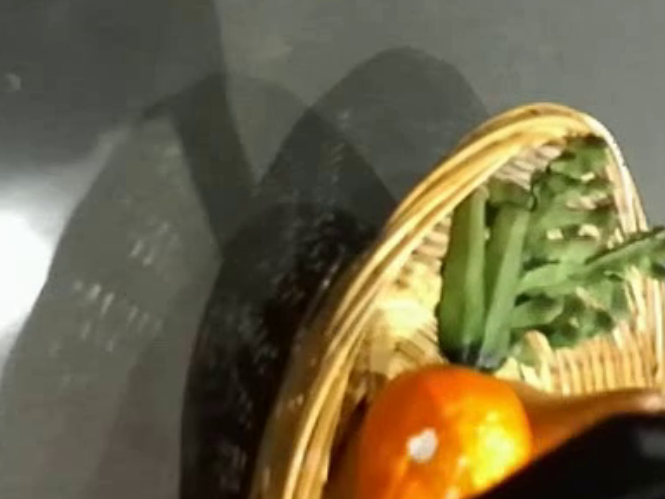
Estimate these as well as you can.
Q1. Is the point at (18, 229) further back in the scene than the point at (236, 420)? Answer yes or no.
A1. No

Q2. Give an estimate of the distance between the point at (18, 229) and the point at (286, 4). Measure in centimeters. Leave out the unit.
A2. 10

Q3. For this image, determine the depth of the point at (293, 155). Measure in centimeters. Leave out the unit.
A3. 37

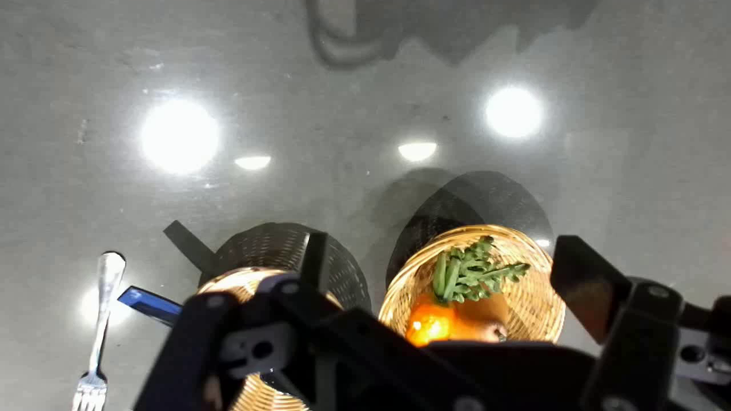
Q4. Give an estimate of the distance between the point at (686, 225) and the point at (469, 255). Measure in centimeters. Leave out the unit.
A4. 31

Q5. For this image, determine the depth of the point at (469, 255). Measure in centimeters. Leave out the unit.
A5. 33

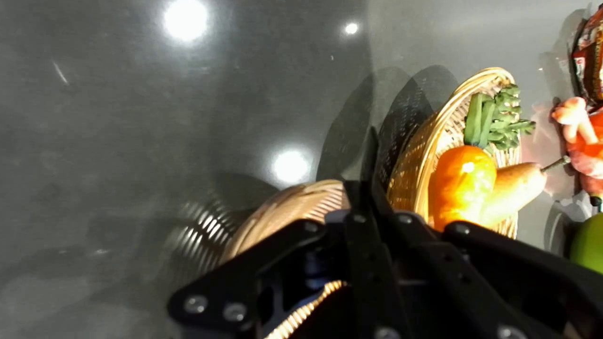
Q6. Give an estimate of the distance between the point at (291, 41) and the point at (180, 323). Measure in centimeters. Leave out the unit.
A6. 21

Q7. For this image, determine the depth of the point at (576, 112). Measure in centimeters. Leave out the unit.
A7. 52

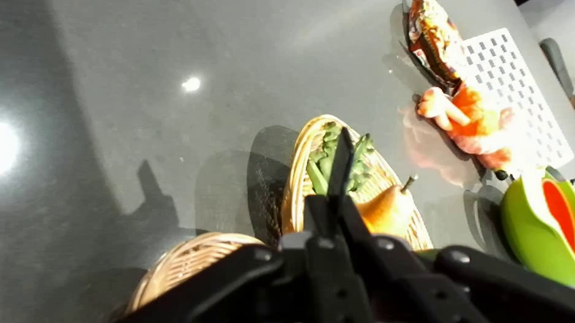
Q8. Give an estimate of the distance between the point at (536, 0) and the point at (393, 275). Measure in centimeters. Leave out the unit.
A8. 340

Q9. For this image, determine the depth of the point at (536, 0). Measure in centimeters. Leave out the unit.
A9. 298

